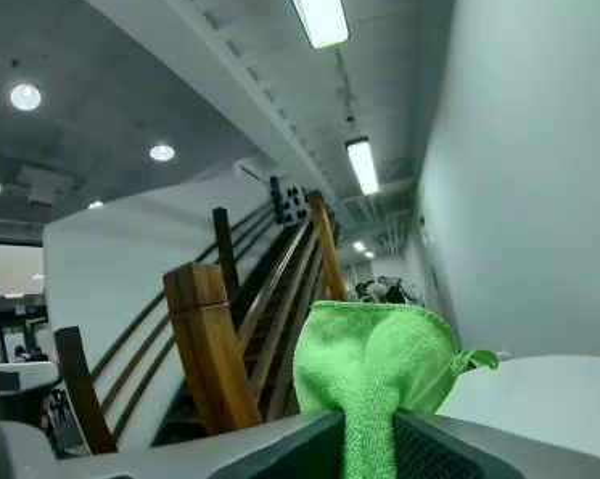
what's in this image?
A gripper holds a green cloth in an indoor space, with a wooden-railed staircase, white walls and ceiling lights behind it.
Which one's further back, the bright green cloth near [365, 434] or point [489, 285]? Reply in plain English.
It would be point [489, 285].
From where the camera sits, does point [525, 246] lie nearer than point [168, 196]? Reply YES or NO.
YES
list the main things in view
green cloth, gripper fingers, staircase, wooden railings, ceiling lights, white walls
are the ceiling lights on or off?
on
